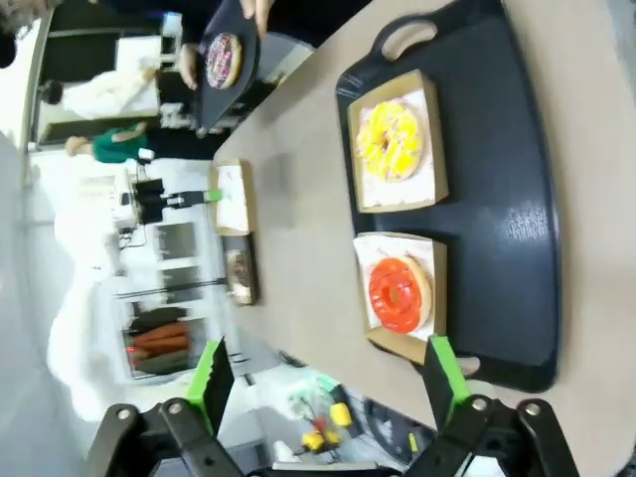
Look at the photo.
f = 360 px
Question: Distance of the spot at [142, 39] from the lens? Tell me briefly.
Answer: Roughly 242 cm.

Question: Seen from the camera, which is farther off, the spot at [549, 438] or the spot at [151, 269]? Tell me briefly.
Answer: Farther: the spot at [151, 269]

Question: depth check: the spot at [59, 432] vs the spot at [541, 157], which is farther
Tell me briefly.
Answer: The more distant is the spot at [59, 432].

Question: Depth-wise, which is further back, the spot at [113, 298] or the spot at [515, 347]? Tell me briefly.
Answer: The spot at [113, 298] sits farther back.

